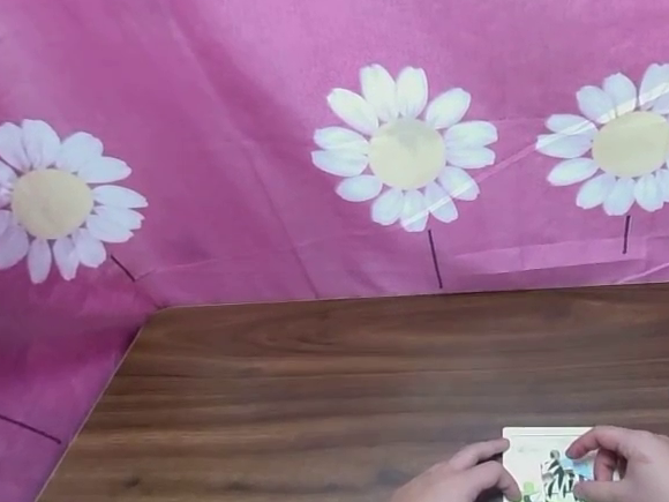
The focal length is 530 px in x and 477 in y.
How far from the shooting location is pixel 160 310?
0.799 meters

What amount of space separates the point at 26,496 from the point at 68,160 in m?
0.373

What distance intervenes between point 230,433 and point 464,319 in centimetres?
29.1

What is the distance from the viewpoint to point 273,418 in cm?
59.1

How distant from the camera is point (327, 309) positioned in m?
0.722

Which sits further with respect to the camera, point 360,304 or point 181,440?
point 360,304

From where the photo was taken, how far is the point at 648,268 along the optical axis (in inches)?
23.06

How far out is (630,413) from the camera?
1.558 ft

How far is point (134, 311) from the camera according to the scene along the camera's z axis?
0.767 m

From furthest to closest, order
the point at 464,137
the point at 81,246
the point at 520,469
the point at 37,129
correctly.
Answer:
the point at 81,246
the point at 37,129
the point at 464,137
the point at 520,469

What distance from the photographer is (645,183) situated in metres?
0.519

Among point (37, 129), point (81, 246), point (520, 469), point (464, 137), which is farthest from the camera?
point (81, 246)

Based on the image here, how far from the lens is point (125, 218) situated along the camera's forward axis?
68.9cm

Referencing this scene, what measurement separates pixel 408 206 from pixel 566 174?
0.174m

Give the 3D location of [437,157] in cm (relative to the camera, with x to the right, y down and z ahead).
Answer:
(10.5, -10.7, 54.4)

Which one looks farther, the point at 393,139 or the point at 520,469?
the point at 393,139

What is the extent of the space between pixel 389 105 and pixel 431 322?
0.284 meters

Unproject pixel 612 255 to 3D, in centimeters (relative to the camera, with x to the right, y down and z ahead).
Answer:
(33.1, 0.4, 58.6)

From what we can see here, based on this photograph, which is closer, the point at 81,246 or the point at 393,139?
the point at 393,139

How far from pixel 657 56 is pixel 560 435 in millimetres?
403

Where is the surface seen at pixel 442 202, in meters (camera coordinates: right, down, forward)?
(0.116, -0.059, 0.570)

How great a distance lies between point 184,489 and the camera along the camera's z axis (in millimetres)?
558

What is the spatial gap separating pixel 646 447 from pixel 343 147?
400 mm
